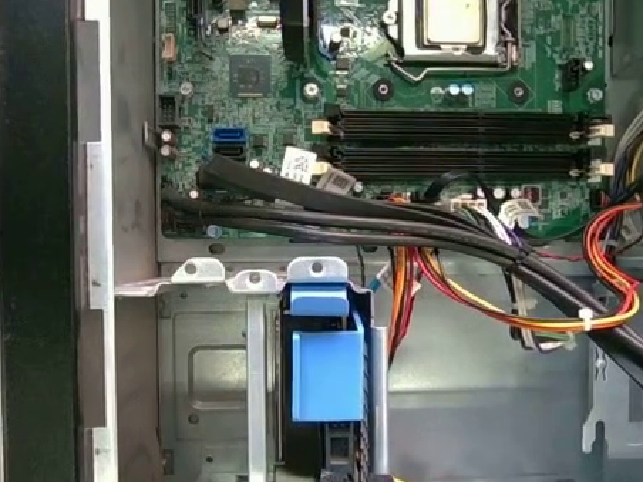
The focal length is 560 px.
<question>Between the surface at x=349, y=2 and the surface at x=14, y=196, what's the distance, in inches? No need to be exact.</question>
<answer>Roughly 9 inches</answer>
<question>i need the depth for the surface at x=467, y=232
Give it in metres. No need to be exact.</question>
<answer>Roughly 0.25 metres</answer>
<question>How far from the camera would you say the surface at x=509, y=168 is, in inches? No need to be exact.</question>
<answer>Roughly 12 inches</answer>
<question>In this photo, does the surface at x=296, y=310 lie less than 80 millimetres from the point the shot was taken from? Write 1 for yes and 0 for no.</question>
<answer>0</answer>
